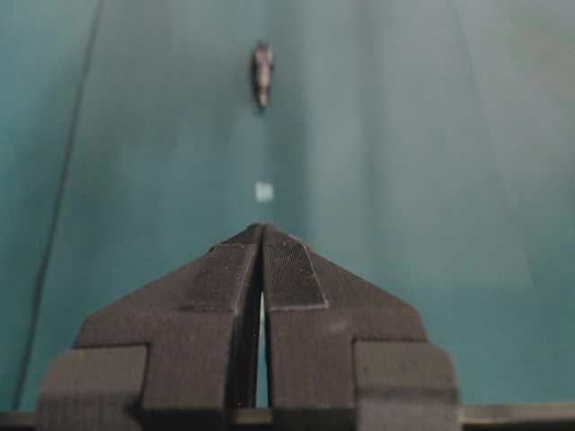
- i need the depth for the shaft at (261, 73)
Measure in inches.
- 18.6 inches
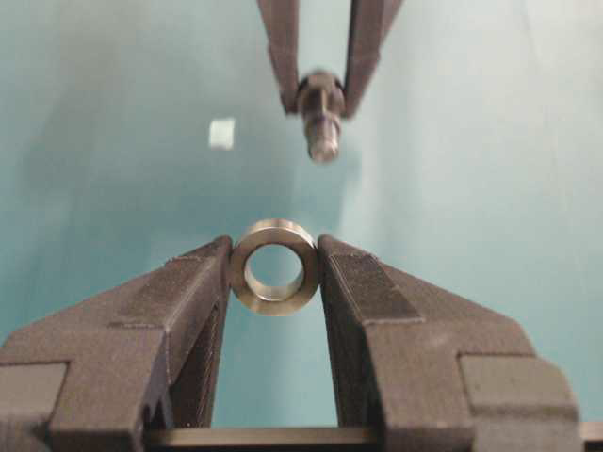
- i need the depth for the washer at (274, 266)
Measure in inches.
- 10.8 inches
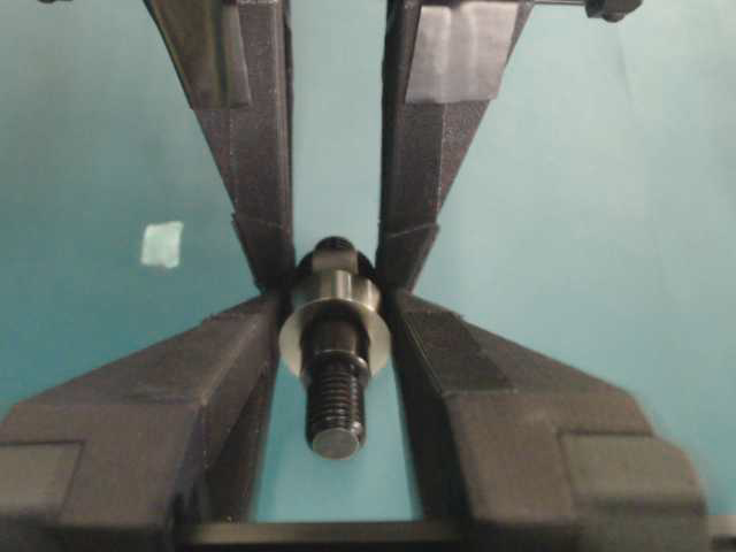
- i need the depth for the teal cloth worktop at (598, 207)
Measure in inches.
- 11.1 inches
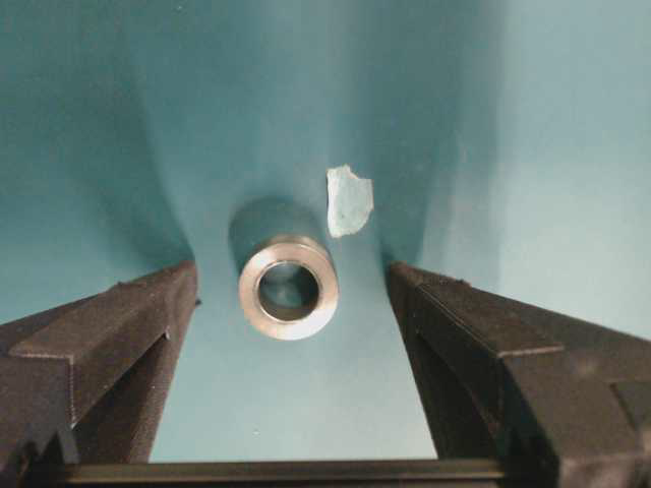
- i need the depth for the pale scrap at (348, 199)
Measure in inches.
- 6.5 inches
